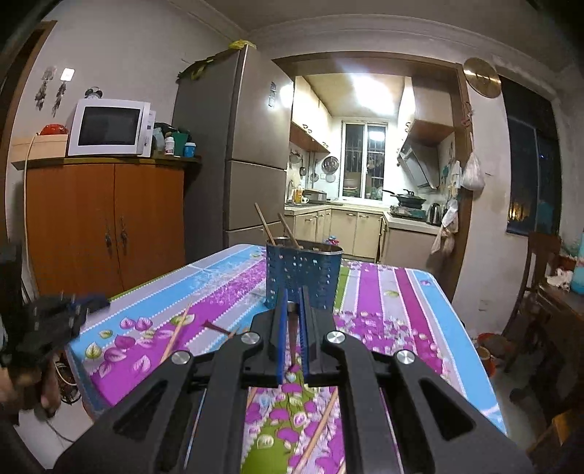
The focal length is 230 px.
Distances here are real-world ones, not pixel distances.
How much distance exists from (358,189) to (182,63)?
319.2cm

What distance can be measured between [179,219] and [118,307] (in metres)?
0.760

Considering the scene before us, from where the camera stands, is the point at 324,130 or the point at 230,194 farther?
the point at 324,130

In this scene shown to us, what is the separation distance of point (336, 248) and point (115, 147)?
89.4 centimetres

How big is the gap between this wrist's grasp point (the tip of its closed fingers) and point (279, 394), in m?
0.193

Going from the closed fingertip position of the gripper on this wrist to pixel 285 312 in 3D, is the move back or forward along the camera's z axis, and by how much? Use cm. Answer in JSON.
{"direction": "back", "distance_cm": 3.0}

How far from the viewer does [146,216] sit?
85.3cm

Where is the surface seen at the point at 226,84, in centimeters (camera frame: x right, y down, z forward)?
(-35.5, -83.8, 94.0)

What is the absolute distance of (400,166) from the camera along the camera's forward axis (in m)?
3.127

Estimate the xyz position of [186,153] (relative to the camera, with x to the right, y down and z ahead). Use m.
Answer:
(-0.536, -0.440, 0.974)

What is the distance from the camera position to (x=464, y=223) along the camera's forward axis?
1.197 meters

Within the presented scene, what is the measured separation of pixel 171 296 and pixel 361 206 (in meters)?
3.161

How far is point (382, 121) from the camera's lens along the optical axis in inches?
122.60

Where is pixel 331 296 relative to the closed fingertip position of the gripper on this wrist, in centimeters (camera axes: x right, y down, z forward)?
(7.3, 7.0, 28.8)

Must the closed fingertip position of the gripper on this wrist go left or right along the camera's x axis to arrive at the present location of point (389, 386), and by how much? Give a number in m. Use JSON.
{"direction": "right", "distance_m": 0.033}

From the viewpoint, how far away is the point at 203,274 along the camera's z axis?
59.9 centimetres

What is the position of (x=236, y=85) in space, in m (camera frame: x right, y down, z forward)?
(-0.289, -0.795, 0.913)

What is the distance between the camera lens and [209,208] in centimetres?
109.5

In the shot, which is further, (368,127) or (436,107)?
(368,127)

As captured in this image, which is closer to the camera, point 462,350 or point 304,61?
point 462,350

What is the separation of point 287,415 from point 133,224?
94.7 cm

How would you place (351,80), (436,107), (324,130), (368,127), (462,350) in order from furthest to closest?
1. (368,127)
2. (324,130)
3. (351,80)
4. (436,107)
5. (462,350)

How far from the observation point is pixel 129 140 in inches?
25.99

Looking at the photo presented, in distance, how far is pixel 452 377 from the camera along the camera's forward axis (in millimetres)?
233

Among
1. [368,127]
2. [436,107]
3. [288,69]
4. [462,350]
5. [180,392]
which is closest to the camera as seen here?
[180,392]

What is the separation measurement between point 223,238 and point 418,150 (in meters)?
2.085

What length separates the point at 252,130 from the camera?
1.070 meters
